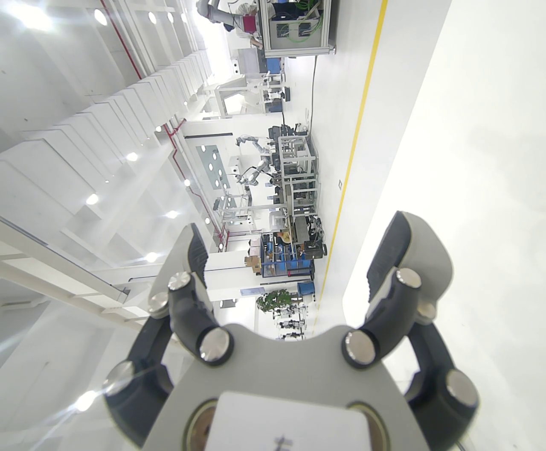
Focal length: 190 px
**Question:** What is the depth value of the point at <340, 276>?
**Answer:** Around 3.18 metres.

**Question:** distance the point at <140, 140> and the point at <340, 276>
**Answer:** Around 5.36 metres.

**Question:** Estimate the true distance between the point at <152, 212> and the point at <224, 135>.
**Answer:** Around 3.32 metres.

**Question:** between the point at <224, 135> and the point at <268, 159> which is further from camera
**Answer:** The point at <224, 135>.

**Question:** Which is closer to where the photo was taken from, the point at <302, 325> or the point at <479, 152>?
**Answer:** The point at <479, 152>.

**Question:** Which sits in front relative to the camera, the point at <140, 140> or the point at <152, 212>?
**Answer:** The point at <140, 140>.

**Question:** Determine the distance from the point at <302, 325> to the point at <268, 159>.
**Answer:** Around 5.78 metres.

